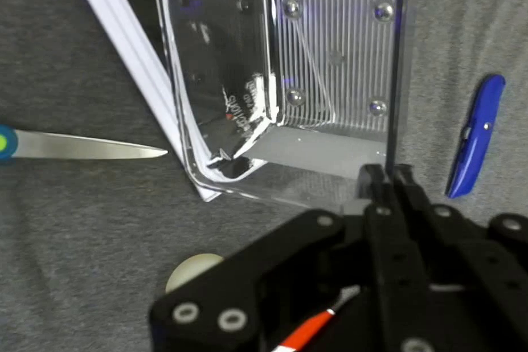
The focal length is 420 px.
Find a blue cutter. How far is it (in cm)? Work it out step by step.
Position in the image: (479, 138)
Opposite edges: (456, 197), (495, 73)
Apparent size = √((495 − 456)² + (197 − 73)²) = 130 px
Real size ≈ 14.1 cm
Distance = focal length × real size ÷ apparent size = 420 × 14.1 ÷ 130 = 45.6 cm
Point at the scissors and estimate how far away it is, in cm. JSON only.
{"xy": [60, 145], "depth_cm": 26.7}
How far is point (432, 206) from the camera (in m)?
0.13
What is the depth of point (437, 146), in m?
0.43
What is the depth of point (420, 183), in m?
0.43
